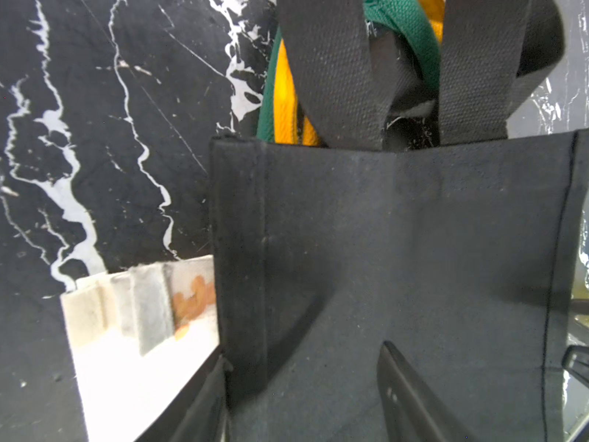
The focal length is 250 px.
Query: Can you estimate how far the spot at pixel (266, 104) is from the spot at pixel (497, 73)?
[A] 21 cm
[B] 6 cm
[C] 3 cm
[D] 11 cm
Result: [D]
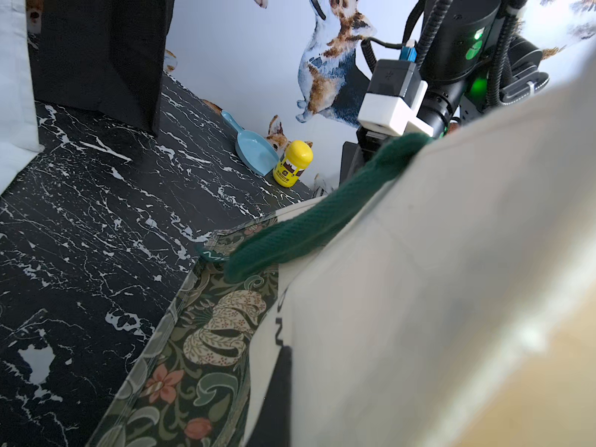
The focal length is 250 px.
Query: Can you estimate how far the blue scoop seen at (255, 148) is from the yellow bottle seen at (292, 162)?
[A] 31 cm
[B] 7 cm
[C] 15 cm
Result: [C]
